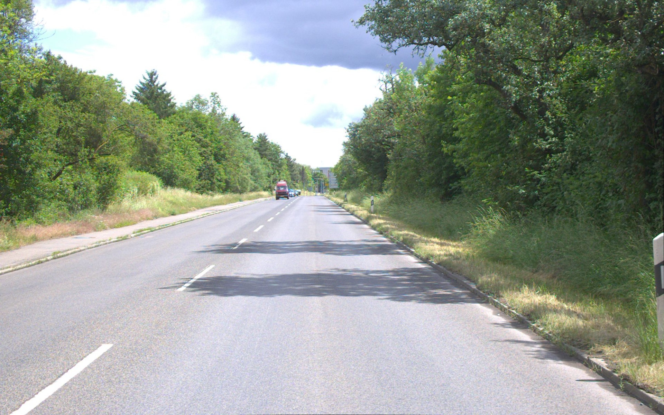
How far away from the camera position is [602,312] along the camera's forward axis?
47.0 ft

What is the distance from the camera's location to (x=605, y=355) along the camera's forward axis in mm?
10172

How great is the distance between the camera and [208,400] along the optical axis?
855 centimetres

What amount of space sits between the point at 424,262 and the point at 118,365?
1466cm

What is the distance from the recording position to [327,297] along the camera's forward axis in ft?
53.4

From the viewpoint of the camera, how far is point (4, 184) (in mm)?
40197

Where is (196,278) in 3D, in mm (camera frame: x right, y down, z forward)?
(-2238, 1256, 19847)

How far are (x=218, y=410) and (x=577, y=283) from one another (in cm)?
1053

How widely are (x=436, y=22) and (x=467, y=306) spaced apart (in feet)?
51.4

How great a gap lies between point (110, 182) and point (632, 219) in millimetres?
40533

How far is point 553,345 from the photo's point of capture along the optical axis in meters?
11.6

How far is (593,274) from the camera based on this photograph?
57.2 ft

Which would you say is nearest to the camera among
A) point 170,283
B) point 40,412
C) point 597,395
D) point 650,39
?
point 40,412

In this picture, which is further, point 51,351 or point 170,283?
point 170,283

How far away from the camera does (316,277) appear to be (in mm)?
19943

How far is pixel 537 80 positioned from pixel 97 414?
23.5 m

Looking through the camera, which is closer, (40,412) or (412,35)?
(40,412)

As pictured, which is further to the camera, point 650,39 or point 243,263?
point 243,263

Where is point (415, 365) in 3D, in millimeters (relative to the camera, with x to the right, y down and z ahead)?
(756, 1410, 10392)

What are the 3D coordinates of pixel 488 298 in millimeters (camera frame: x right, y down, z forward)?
(2198, 1306, 16397)

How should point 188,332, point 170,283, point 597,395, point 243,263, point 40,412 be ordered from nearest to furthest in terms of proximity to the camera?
1. point 40,412
2. point 597,395
3. point 188,332
4. point 170,283
5. point 243,263

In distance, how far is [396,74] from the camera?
7563 centimetres

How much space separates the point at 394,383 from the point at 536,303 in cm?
534
